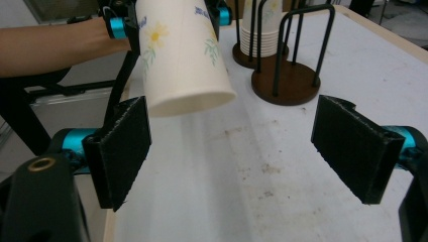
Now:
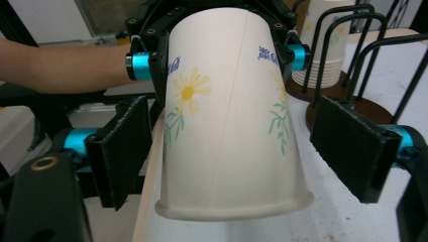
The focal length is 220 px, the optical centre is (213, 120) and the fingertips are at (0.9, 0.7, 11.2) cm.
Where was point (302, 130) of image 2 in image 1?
[248, 92]
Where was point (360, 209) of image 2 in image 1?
[290, 143]
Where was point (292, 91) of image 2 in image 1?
[240, 60]
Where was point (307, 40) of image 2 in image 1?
[248, 14]
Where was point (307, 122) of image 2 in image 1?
[253, 86]
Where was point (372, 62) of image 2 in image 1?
[299, 29]
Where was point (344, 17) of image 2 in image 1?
out of view
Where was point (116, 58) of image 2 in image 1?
[78, 35]
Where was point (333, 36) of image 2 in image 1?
[268, 10]
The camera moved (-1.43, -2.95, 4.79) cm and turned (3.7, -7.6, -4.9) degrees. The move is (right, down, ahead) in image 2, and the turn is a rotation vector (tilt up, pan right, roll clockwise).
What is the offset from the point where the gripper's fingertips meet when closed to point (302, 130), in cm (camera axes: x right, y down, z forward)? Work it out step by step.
Match in image 1: (248, 92)
Lens distortion: small
With the camera's turn undone = (248, 92) rotated by (-3.7, 7.6, 4.9) degrees = (280, 110)
Parallax in x = 280 − 302 = -22 px
Pixels from centre = 280 − 213 = 67 px
Depth = (focal length × move right − pixels from centre × move ahead) / parallax = (220 × (-1.43) − 67 × 4.79) / (-22) = (-314.6 − 320.93) / (-22) = -635.53 / (-22) = 28.9 cm
Right of the camera = (x − centre x) × depth / focal length = (302 − 213) × 28.9 / 220 = 11.7 cm
Down from the camera = (y − centre y) × depth / focal length = (130 − 120) × 28.9 / 220 = 1.3 cm
From the fingertips = (right, down, depth) − fingertips = (11.7, 1.3, 28.9) − (0.9, 0.7, 11.2) = (10.8, 0.6, 17.7) cm
Between the fingers? no
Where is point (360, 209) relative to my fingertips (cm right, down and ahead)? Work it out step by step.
Match in image 1: (290, 143)
Lens distortion: small
With the camera's turn undone = (290, 143) rotated by (-3.7, 7.6, 4.9) degrees = (322, 168)
Parallax in y = 168 − 209 = -41 px
Pixels from centre = 168 − 120 = 48 px
Depth = (focal length × move down − pixels from centre × move ahead) / parallax = (220 × (-2.95) − 48 × 4.79) / (-41) = (-649 − 229.92) / (-41) = -878.92 / (-41) = 21.4 cm
Right of the camera ≈ 14.5 cm
Down from the camera ≈ 8.7 cm
From the fingertips = (right, down, depth) − fingertips = (14.5, 8.7, 21.4) − (0.9, 0.7, 11.2) = (13.6, 8.0, 10.2) cm
Between the fingers? no
